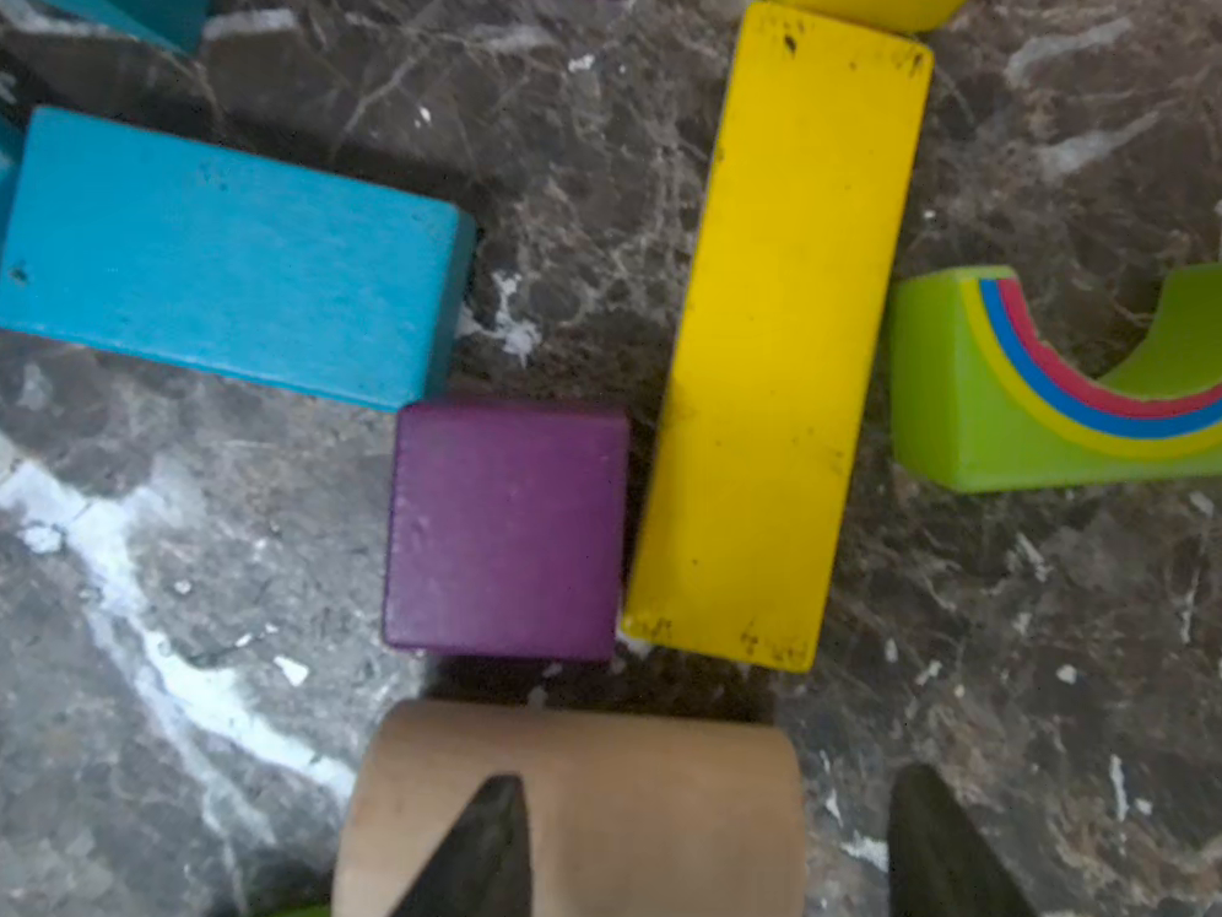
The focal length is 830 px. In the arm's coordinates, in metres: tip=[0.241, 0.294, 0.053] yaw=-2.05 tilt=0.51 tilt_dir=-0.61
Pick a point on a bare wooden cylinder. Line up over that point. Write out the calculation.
Bare wooden cylinder: at (666, 803)
Going straight down, the gripper lands at: (699, 728)
Offset right in the picture ≈ -0.005 m
Offset up in the picture ≈ -0.006 m
Picture right, in the arm's axes = (cos(yaw), sin(yaw)) = (cos(-2.05), sin(-2.05)) = (-0.461, -0.887)
Picture up, in the arm's axes = (-sin(yaw), cos(yaw)) = (0.887, -0.461)
Move = offset right × picture right + offset up × picture up = -0.005 × (-0.461, -0.887) + (-0.006) × (0.887, -0.461) = (-0.003, 0.007) m
Goal = tip + move = (0.241, 0.294) + (-0.003, 0.007) = (0.238, 0.301) m
Length of the move = √((-0.003)² + 0.007²) = 0.008 m
Lined up before moving (within 0.02 m)? 0.008 < 0.02, so yes
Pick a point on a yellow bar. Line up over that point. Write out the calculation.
Yellow bar: at (822, 118)
Going straight down, the gripper lands at: (699, 728)
Offset right in the picture ≈ 0.017 m
Offset up in the picture ≈ 0.083 m
Picture right, in the arm's axes = (cos(yaw), sin(yaw)) = (cos(-2.05), sin(-2.05)) = (-0.461, -0.887)
Picture up, in the arm's axes = (-sin(yaw), cos(yaw)) = (0.887, -0.461)
Move = offset right × picture right + offset up × picture up = 0.017 × (-0.461, -0.887) + 0.083 × (0.887, -0.461) = (0.066, -0.053) m
Goal = tip + move = (0.241, 0.294) + (0.066, -0.053) = (0.307, 0.241) m
Length of the move = √(0.066² + (-0.053)²) = 0.085 m
Lined up before moving (within 0.02 m)? 0.085 ≥ 0.02, so no
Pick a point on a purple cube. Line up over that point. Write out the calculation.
Purple cube: at (511, 476)
Going straight down, the gripper lands at: (699, 728)
Offset right in the picture ≈ -0.025 m
Offset up in the picture ≈ 0.035 m
Picture right, in the arm's axes = (cos(yaw), sin(yaw)) = (cos(-2.05), sin(-2.05)) = (-0.461, -0.887)
Picture up, in the arm's axes = (-sin(yaw), cos(yaw)) = (0.887, -0.461)
Move = offset right × picture right + offset up × picture up = -0.025 × (-0.461, -0.887) + 0.035 × (0.887, -0.461) = (0.043, 0.006) m
Goal = tip + move = (0.241, 0.294) + (0.043, 0.006) = (0.284, 0.300) m
Length of the move = √(0.043² + 0.006²) = 0.043 m
Lined up before moving (within 0.02 m)? 0.043 ≥ 0.02, so no
